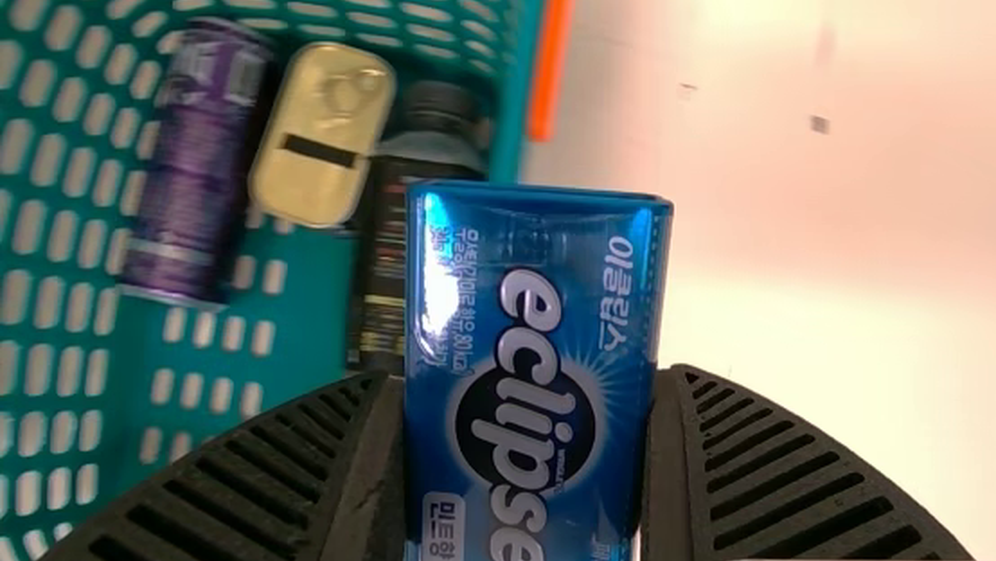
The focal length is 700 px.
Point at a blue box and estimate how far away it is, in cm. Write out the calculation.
Pixel: (533, 283)
Opposite edges: (405, 413), (643, 429)
Size in the image = √((643 − 405)² + (429 − 413)²) = 239 px
Real size ≈ 3.8 cm
Distance from the camera = focal length × real size / size in the image = 700 × 3.8 / 239 = 11.1 cm
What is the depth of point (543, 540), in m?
0.113
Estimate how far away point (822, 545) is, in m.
0.081
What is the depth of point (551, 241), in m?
0.104
